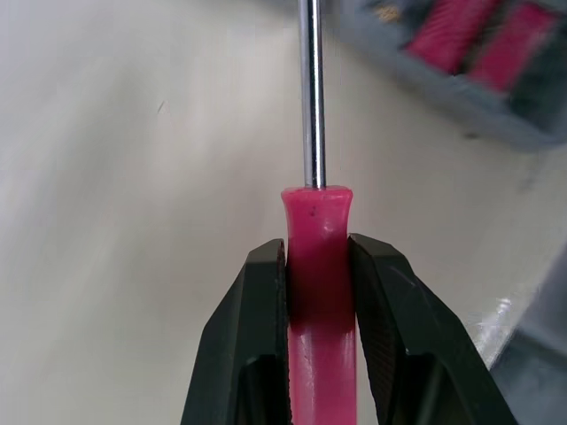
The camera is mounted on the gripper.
From the pink-handled driver at (317, 212) to the surface at (294, 245) it is 1.1 cm.
The range from the camera to the pink-handled driver at (317, 212) is 9.0 cm.
Along the camera's viewing axis, the surface at (176, 193) is 16.7 cm out.
The segment joining the surface at (182, 160) and the surface at (505, 109) has a length of 15.0 cm.
In this image, the depth of the surface at (294, 245) is roughly 9.1 cm.
The actual distance between the surface at (512, 305) and the surface at (176, 193) is close to 16.3 cm.
